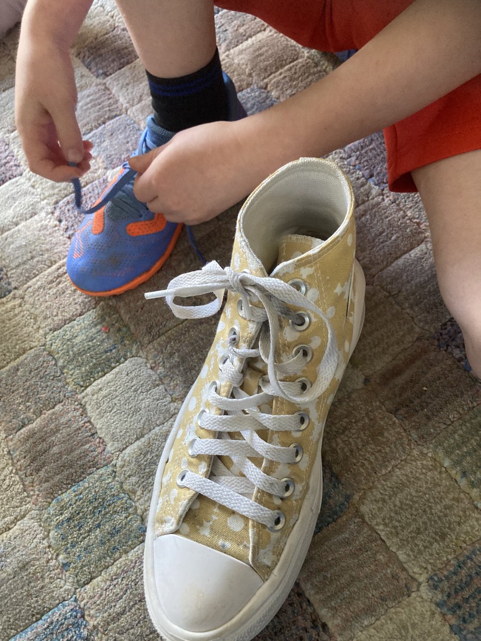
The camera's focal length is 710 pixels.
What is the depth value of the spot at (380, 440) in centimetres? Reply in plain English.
Roughly 53.7 cm.

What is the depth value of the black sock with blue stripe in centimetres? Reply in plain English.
Roughly 57.8 cm.

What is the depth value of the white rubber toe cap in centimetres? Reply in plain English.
Roughly 46.4 cm.

